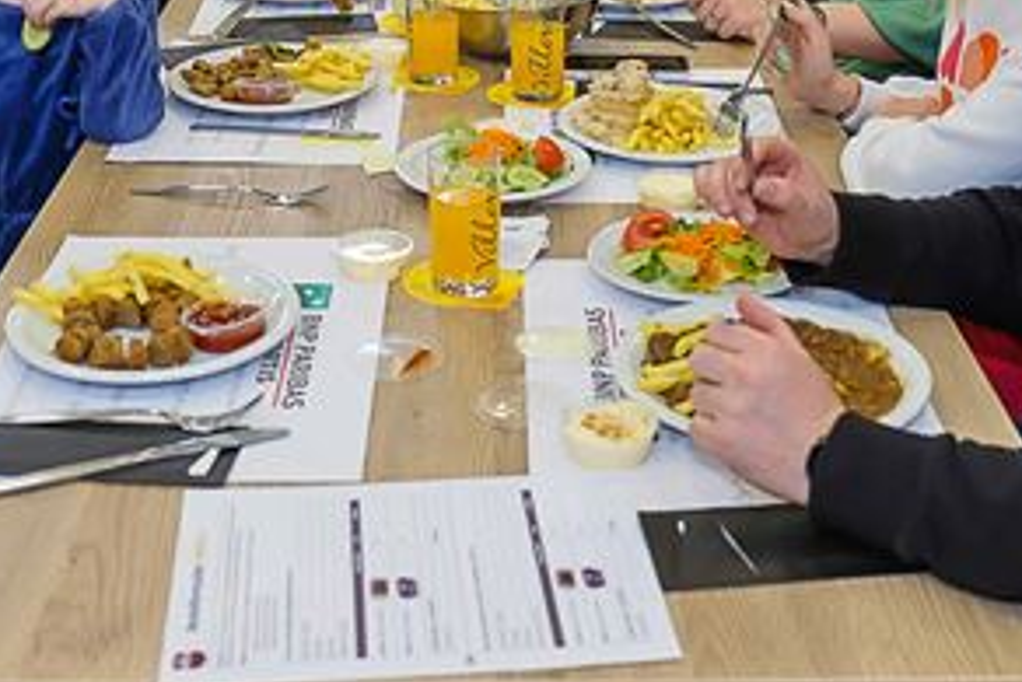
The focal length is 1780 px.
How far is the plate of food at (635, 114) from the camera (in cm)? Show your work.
Opposite edges: (572, 100), (734, 150)
Real span ~ 20.5 cm
Apparent span = sqrt((734 - 572)**2 + (150 - 100)**2) = 170 px
Depth = focal length * real span / apparent span = 1780 * 20.5 / 170 = 214.6 cm
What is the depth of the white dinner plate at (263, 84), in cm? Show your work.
Opposite edges: (165, 84), (385, 76)
Real span ~ 28.0 cm
Apparent span = sqrt((385 - 165)**2 + (84 - 76)**2) = 220 px
Depth = focal length * real span / apparent span = 1780 * 28.0 / 220 = 226.5 cm
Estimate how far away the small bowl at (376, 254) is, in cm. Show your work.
Opposite edges: (337, 253), (414, 253)
Real span ~ 7.7 cm
Apparent span = 414 - 337 = 77 px
Depth = focal length * real span / apparent span = 1780 * 7.7 / 77 = 178.0 cm
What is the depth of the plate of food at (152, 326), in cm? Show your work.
Opposite edges: (6, 317), (297, 317)
Real span ~ 26.2 cm
Apparent span = 297 - 6 = 291 px
Depth = focal length * real span / apparent span = 1780 * 26.2 / 291 = 160.3 cm
